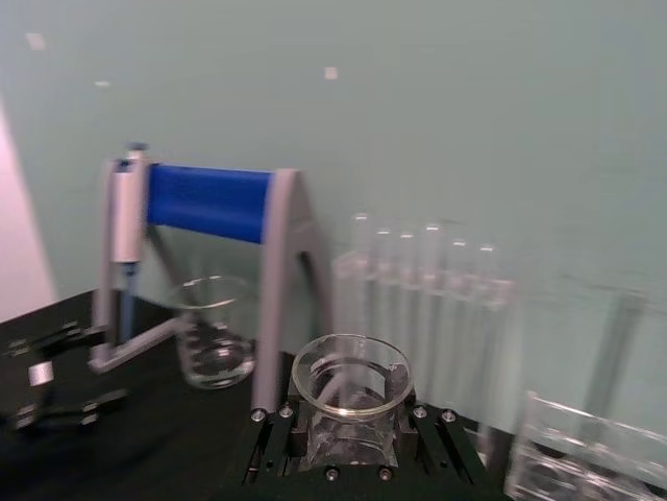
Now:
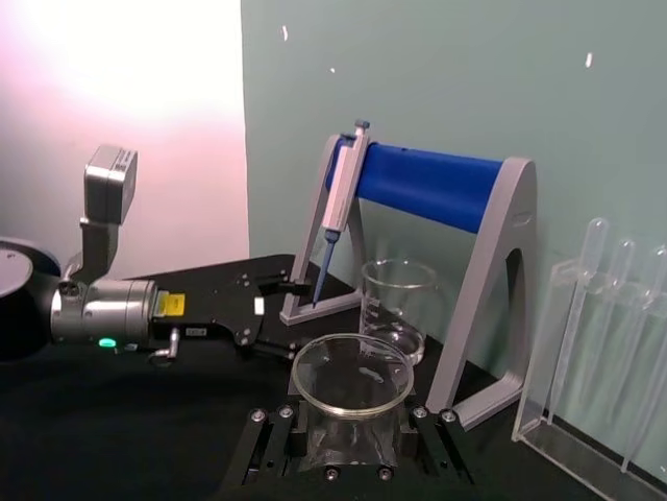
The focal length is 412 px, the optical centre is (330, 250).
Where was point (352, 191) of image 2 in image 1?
[142, 218]
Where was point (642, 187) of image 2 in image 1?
[391, 180]
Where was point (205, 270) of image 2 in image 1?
out of view
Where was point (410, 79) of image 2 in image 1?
[185, 94]
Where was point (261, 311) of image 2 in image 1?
[43, 379]
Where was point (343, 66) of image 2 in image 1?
[114, 81]
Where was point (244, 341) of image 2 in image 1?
[24, 422]
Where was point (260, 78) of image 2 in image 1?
[19, 95]
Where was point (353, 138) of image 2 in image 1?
[129, 162]
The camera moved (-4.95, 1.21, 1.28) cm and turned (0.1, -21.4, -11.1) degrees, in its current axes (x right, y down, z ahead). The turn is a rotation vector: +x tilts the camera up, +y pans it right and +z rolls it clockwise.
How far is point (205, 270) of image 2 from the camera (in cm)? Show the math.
In image 1: out of view, so can't triangulate
Estimated depth ≈ 78.7 cm
